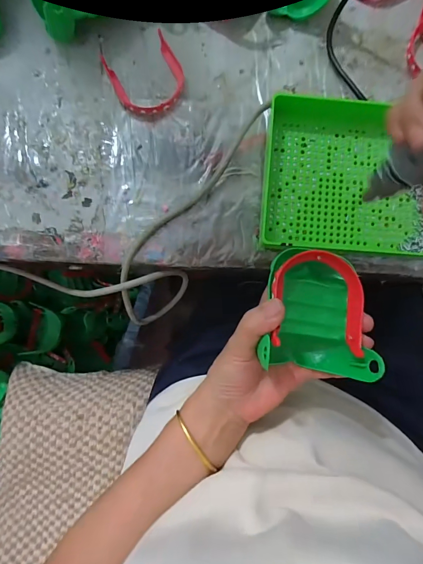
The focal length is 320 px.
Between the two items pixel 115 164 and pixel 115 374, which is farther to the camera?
pixel 115 374

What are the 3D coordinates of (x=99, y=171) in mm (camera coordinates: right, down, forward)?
(-118, -116, 332)

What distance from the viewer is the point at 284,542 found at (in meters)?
0.188

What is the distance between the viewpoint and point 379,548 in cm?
18.1

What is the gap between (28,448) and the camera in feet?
1.477

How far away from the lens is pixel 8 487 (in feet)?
1.519

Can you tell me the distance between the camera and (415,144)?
153 mm

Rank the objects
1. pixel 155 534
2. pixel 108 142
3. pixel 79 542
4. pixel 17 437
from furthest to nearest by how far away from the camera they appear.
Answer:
pixel 17 437 → pixel 108 142 → pixel 79 542 → pixel 155 534

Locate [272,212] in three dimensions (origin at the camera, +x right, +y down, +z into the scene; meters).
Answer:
(0.062, -0.072, 0.324)

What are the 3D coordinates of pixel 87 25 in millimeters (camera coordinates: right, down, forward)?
(-135, -279, 342)

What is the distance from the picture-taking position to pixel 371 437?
0.310m

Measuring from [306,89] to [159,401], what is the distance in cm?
40.6

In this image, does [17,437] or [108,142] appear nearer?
[108,142]

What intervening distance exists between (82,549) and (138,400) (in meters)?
0.227

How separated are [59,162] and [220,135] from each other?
17.2cm

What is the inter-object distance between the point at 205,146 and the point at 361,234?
187 mm

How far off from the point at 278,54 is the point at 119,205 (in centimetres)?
24.6

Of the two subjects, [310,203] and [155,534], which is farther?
[310,203]

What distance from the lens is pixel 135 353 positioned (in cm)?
58.9

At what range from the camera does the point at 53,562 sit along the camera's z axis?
0.852ft

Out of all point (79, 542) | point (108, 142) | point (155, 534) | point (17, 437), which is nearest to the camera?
point (155, 534)

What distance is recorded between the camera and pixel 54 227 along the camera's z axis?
1.068ft

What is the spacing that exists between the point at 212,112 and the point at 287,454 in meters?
0.346
